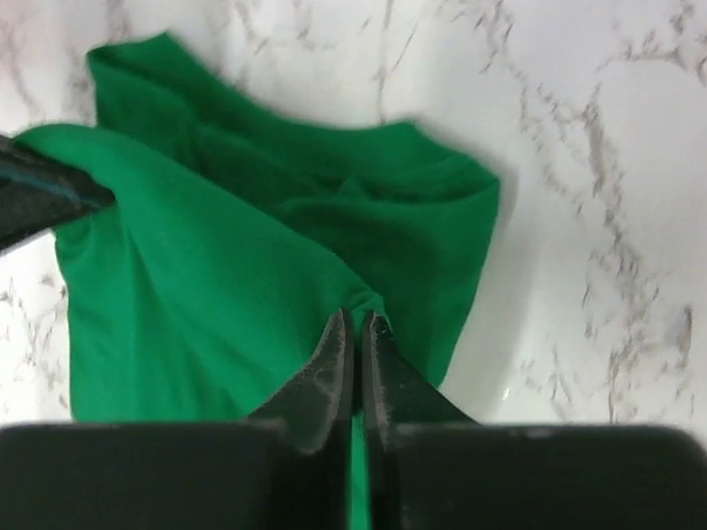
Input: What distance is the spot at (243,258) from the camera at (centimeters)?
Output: 16.8 cm or so.
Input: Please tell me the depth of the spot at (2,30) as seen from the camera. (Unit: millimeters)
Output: Its depth is about 311 mm.
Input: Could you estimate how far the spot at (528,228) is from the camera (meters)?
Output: I'd say 0.175 m.
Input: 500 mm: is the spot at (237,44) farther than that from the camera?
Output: No
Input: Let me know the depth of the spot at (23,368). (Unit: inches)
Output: Roughly 15.7 in from the viewpoint.
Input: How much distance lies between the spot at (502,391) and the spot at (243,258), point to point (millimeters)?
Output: Approximately 106 mm.
